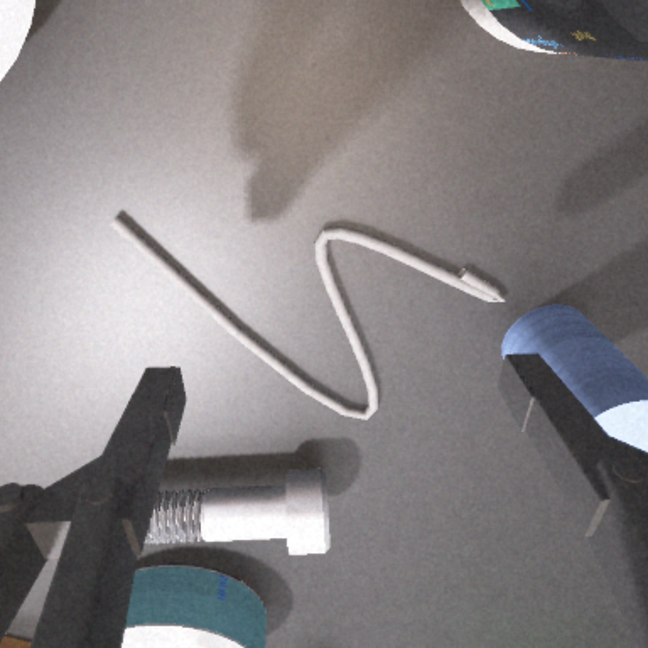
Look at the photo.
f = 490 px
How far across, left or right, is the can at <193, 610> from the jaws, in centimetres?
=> 5.6 centimetres to the left
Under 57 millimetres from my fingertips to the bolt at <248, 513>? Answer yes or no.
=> no
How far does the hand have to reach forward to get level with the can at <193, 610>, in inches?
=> roughly 0.8 inches
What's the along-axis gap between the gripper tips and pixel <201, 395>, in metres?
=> roughly 0.048 metres
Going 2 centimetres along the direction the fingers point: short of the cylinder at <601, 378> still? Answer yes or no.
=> no
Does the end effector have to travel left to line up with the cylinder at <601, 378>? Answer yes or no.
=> no
